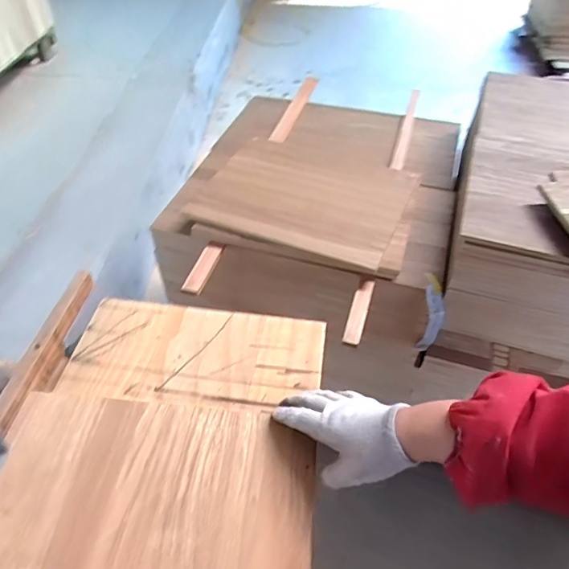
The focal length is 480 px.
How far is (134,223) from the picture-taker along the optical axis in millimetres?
1705

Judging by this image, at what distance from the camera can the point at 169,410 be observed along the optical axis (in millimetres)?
540

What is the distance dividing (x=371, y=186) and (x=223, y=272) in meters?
0.385

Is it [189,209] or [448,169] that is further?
[448,169]

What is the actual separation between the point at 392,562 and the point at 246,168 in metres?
0.977

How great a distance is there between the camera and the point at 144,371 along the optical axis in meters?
0.588

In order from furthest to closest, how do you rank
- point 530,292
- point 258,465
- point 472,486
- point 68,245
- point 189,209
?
point 68,245, point 189,209, point 530,292, point 258,465, point 472,486

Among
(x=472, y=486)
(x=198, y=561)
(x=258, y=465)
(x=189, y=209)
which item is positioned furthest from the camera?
(x=189, y=209)

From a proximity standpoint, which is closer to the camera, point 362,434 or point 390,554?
point 362,434

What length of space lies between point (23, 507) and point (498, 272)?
752 mm

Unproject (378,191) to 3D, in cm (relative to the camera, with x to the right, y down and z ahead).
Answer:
(21.0, -20.6, 105.6)

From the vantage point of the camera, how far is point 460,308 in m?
0.902

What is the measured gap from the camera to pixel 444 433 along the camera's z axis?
414mm

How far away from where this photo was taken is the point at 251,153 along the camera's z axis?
1.158m

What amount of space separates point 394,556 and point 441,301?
2.116ft

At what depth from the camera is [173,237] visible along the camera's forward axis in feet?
3.371

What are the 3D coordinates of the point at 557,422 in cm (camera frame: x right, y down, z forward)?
(20.5, 10.3, 35.7)

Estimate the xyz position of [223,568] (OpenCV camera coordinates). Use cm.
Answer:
(-5.6, 25.9, 43.3)

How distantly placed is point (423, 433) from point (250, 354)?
25.6 cm

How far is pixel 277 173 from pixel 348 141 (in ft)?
0.940

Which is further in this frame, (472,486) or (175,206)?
(175,206)

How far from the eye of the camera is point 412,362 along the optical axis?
1086 mm

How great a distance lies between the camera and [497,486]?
385mm
